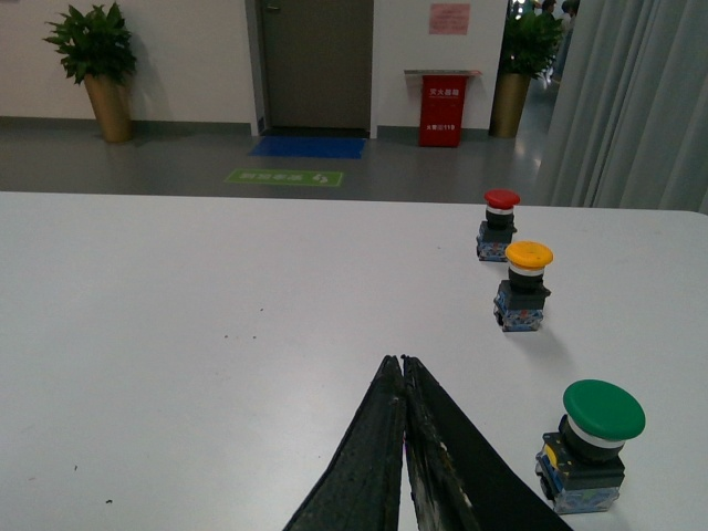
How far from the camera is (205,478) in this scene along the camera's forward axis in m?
0.268

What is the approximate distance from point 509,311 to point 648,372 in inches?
4.60

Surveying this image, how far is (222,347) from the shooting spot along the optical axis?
0.371 meters

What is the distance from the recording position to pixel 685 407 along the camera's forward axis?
31.9 cm

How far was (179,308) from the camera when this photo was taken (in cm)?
42.0

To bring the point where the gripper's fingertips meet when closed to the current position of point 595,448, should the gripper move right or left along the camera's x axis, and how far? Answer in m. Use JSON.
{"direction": "right", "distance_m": 0.113}

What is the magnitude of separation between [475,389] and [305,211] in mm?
369

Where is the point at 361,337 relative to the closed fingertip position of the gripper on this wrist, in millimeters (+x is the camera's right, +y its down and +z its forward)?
(-3, 36, 284)

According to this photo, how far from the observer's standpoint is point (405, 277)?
1.546ft

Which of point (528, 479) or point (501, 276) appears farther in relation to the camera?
point (501, 276)

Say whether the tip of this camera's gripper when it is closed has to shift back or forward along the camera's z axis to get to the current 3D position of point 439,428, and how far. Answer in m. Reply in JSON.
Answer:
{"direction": "back", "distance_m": 0.026}

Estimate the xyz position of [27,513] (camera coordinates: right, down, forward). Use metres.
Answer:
(-0.186, 0.138, 0.249)

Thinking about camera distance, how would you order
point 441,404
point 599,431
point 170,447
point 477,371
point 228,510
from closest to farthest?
point 441,404 → point 599,431 → point 228,510 → point 170,447 → point 477,371

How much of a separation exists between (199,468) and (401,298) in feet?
0.778

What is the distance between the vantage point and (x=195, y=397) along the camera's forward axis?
1.060 ft

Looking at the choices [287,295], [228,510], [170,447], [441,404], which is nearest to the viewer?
[441,404]

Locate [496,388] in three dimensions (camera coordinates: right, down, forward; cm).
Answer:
(10.8, 9.0, 33.5)

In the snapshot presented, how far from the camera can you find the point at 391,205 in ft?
2.087

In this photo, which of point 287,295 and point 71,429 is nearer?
point 71,429

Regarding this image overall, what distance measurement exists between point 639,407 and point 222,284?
14.63 inches

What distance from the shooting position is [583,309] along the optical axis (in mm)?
423

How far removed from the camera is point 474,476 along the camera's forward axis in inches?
2.54

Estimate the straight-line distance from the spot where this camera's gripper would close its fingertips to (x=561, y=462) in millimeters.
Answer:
184

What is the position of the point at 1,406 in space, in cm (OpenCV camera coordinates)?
(-25.4, 9.8, 31.4)

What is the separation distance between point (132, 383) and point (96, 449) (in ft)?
0.195

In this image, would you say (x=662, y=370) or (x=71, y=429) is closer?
(x=71, y=429)

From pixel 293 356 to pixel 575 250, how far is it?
1.209 feet
